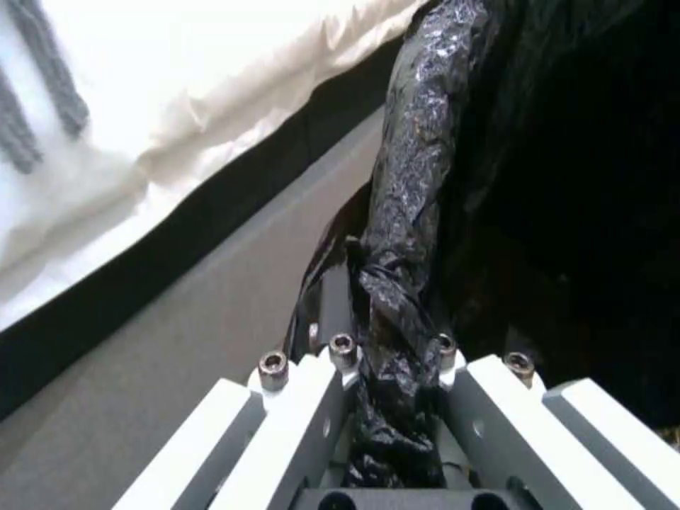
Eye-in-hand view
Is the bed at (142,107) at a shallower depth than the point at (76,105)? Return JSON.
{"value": false}
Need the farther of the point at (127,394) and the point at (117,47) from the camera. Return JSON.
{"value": "point at (127,394)"}
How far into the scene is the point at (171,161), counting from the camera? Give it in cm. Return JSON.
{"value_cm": 31.8}
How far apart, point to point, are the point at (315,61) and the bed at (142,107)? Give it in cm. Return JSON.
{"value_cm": 27.8}
